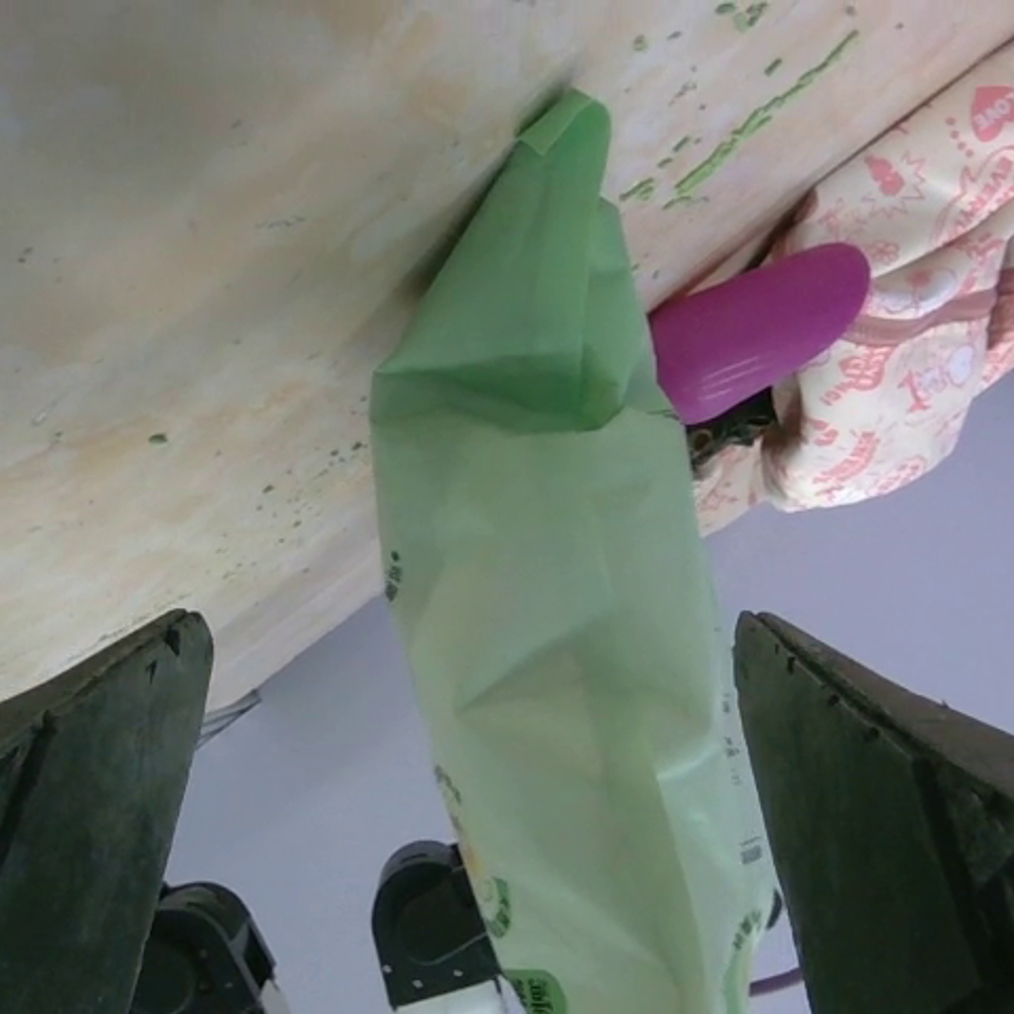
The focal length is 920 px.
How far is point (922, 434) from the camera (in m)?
0.544
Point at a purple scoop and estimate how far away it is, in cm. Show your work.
Location: (740, 332)
Edge pixels: (739, 274), (789, 374)
Apparent size = √((789 − 739)² + (374 − 274)²) = 112 px
True size ≈ 5.4 cm
Distance from the camera = focal length × true size / apparent size = 920 × 5.4 / 112 = 44.4 cm
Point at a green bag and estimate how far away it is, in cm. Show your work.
Location: (548, 590)
Edge pixels: (394, 608), (702, 543)
Apparent size = √((702 − 394)² + (608 − 543)²) = 315 px
True size ≈ 6.7 cm
Distance from the camera = focal length × true size / apparent size = 920 × 6.7 / 315 = 19.6 cm
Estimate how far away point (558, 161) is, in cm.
17.9
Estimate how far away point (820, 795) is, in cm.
10.9
